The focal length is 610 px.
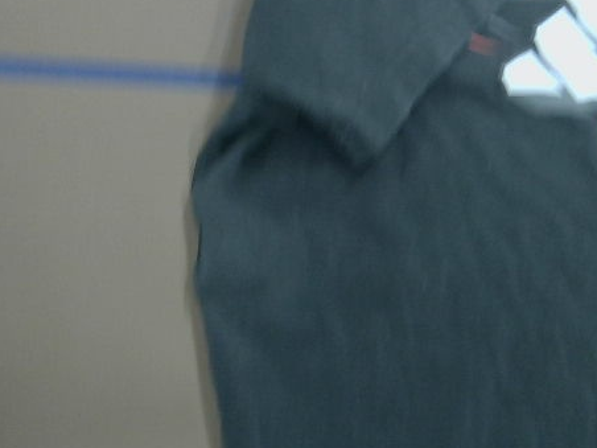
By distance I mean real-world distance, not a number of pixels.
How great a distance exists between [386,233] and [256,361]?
0.08 metres

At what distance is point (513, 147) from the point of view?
30.0cm

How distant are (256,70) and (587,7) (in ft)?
0.65

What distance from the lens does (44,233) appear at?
0.25 m

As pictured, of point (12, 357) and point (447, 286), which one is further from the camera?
point (447, 286)

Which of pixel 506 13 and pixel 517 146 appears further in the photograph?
pixel 506 13

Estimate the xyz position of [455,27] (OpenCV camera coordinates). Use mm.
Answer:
(79, -100, 308)

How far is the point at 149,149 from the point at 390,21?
0.13 meters

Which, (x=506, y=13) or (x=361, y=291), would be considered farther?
(x=506, y=13)

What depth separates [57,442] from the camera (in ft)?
0.74

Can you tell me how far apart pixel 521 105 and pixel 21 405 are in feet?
0.86

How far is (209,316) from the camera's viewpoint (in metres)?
0.25

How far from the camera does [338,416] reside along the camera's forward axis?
0.24 m

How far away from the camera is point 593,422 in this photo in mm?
266

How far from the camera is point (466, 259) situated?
0.28m

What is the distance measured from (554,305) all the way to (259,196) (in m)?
0.14

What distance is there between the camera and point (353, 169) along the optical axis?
0.912ft

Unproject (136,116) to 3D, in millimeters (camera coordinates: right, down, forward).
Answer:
(-69, -46, 266)

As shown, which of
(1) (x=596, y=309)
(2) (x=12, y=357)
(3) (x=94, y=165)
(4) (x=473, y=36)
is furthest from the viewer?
(4) (x=473, y=36)

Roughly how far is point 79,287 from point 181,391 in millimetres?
57

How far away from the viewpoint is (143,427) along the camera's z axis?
0.762 ft

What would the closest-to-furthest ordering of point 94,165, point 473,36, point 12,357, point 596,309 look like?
point 12,357
point 94,165
point 596,309
point 473,36

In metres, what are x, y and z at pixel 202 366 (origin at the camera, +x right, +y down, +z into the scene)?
(-0.037, 0.056, 0.242)
